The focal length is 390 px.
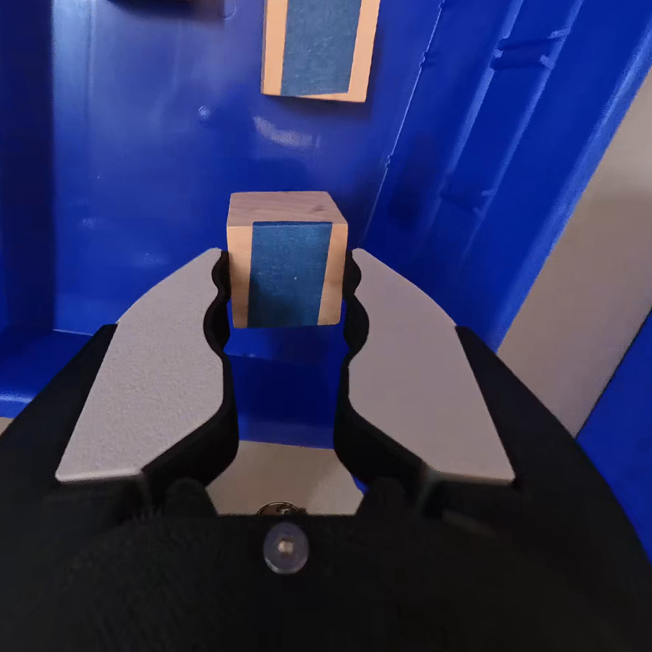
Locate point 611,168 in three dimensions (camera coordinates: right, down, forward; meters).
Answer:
(0.172, -0.099, 0.247)

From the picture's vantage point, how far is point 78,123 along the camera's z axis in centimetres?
15.4

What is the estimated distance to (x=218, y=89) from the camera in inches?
6.22

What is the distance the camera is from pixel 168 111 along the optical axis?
0.521 feet

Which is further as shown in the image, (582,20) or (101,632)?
(582,20)

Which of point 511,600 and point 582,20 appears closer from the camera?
point 511,600

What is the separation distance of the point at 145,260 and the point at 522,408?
18.3 centimetres

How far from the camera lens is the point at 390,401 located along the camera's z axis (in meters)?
0.078

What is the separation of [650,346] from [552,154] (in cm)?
27.8

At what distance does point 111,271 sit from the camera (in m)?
0.194

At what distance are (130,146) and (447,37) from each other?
0.147 meters

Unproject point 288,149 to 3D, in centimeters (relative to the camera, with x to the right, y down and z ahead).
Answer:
(-1.9, -8.7, 17.8)

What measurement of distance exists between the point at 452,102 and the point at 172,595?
0.170 metres

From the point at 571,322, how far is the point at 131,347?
31.8 centimetres

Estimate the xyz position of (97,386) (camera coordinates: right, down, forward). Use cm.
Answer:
(-4.6, 1.1, 7.5)

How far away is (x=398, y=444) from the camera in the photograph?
7.1 cm

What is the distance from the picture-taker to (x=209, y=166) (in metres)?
0.175

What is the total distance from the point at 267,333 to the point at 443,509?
0.579 ft

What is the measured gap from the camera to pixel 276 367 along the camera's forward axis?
0.241 m

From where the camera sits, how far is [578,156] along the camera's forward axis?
0.104 metres
